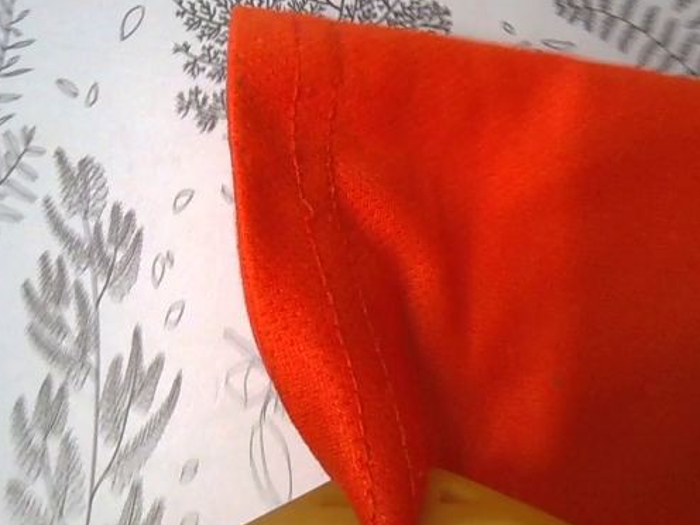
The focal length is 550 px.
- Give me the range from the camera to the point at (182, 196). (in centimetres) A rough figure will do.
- 12 cm
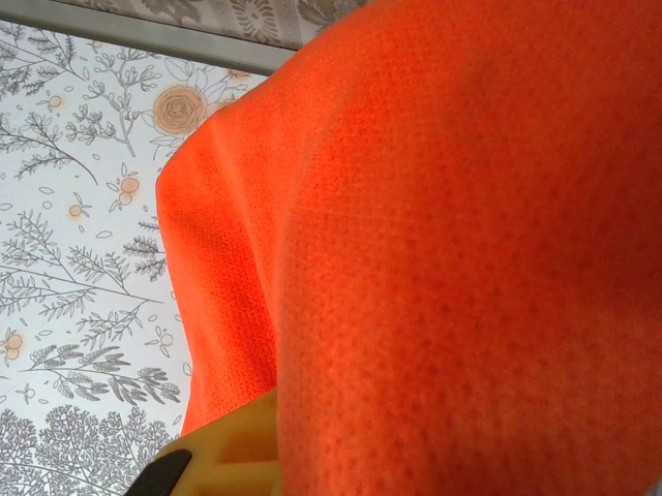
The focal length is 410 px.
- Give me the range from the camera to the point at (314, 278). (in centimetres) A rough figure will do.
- 6 cm
